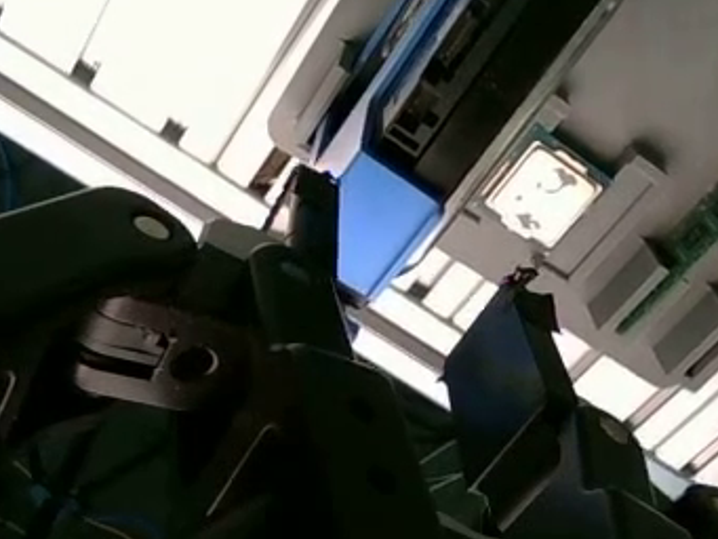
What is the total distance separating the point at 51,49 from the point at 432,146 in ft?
0.672

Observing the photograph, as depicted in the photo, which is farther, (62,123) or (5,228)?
(62,123)

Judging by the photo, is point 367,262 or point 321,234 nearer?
point 321,234

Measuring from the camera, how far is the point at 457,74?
162mm

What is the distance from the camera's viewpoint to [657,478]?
0.391 meters

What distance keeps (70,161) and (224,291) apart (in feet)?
0.802

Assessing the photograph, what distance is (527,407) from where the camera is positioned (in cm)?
12.7

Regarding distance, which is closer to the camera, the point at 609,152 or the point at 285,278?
the point at 285,278

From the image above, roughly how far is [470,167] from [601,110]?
0.157 metres

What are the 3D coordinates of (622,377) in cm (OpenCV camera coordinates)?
(11.6, 4.8, 36.7)

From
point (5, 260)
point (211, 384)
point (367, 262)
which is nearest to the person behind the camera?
point (5, 260)

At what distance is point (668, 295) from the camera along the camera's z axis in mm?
315

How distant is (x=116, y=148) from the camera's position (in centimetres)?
33.3

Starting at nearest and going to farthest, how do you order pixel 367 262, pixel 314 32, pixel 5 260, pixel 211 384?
pixel 5 260, pixel 211 384, pixel 367 262, pixel 314 32

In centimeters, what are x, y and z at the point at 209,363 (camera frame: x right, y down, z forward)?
(-2.0, 1.3, 11.0)

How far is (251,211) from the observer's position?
0.340 metres

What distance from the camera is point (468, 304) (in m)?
0.354

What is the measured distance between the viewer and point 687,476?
391mm

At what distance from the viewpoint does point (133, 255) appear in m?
0.100

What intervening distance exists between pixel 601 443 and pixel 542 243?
0.211m

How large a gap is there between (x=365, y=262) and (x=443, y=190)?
2.2 centimetres

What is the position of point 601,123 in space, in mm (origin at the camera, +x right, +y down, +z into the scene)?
(87, -52, 310)

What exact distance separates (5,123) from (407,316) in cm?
18.0
